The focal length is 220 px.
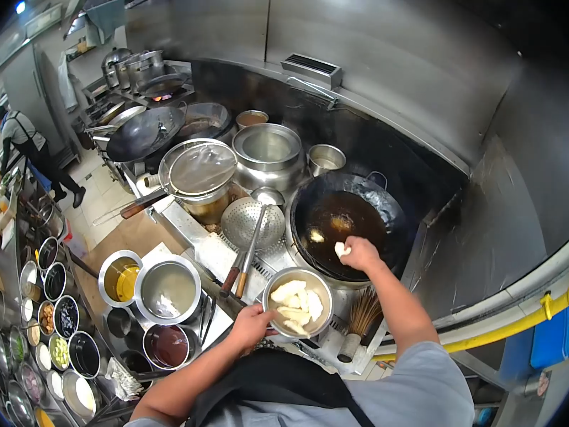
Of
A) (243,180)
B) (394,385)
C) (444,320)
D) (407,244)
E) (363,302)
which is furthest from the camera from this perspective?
(243,180)

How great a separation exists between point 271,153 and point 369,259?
0.73 meters

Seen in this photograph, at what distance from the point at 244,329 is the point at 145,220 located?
1.50 m

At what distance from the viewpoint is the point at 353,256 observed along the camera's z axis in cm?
55.9

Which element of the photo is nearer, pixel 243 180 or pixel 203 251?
pixel 203 251

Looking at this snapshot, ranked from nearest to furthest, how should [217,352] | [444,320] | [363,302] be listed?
1. [217,352]
2. [444,320]
3. [363,302]

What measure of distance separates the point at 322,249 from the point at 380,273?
0.888 feet

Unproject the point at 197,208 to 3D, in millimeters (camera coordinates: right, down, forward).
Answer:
(-318, -18, 757)

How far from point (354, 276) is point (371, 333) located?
234 mm

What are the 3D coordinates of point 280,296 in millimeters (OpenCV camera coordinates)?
(-9, 188, 472)

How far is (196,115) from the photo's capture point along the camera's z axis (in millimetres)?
1209

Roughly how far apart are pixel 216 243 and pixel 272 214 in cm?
25.0

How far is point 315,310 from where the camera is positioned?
1.573 feet

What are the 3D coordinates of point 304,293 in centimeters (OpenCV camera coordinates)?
(4.9, 19.5, 50.6)

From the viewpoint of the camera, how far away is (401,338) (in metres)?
0.32

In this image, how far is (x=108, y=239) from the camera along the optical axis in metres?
1.41

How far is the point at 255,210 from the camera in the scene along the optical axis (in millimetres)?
850

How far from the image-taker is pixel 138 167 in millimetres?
825

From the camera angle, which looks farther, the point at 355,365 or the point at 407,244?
the point at 407,244

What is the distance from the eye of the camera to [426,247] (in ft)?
2.58

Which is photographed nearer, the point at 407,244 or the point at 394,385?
the point at 394,385

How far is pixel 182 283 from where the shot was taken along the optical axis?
2.829 ft

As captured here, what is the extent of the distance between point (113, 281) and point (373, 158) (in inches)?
51.99
